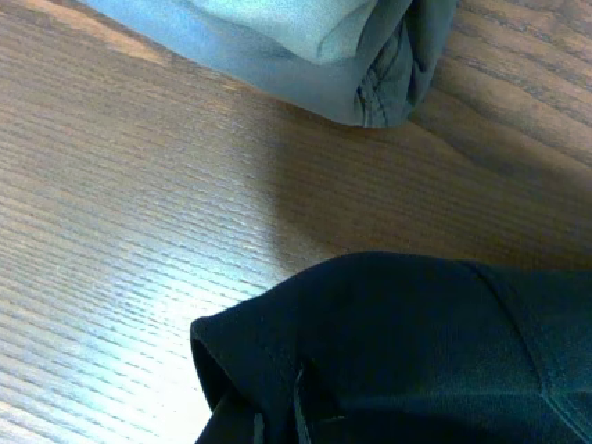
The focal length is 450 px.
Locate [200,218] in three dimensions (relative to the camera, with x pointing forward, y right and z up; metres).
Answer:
(0.196, -0.042, 0.002)

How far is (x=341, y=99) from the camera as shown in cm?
16.4

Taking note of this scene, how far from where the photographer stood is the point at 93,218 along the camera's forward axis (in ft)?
0.64

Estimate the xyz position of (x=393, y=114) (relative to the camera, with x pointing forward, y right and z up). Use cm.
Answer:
(17.8, 3.8, 4.2)

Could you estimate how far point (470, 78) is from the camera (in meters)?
0.19

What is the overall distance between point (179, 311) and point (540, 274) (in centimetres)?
15.2

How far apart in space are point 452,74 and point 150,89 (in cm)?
13.0

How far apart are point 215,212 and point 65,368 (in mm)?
98

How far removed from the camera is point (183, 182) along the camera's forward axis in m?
0.19

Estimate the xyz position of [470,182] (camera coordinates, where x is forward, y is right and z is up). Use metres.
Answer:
(0.197, 0.075, 0.017)

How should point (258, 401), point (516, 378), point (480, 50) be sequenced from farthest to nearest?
point (480, 50) → point (516, 378) → point (258, 401)

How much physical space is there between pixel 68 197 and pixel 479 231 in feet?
0.59

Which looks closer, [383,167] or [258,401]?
[258,401]

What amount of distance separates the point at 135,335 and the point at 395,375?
0.379 ft

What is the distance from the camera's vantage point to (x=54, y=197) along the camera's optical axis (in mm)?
194

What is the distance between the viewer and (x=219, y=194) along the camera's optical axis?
0.20 meters

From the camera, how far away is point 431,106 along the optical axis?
0.20 metres

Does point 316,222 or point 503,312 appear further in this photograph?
point 316,222

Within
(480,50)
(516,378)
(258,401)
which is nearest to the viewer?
(258,401)

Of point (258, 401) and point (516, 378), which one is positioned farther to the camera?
point (516, 378)

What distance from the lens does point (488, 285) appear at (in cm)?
17.3

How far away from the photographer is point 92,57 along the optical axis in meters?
0.19

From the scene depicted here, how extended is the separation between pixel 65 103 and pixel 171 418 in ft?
0.48
